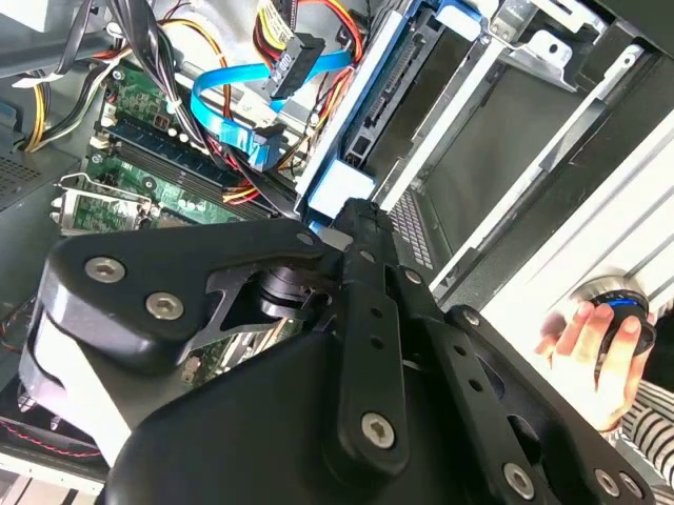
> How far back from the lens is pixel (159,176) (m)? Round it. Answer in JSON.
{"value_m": 0.33}
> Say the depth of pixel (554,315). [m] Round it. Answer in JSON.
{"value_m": 0.42}
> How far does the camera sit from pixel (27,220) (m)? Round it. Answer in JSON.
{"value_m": 0.30}
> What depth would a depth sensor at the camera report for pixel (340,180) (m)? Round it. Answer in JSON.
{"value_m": 0.19}
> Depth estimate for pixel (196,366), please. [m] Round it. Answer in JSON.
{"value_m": 0.42}
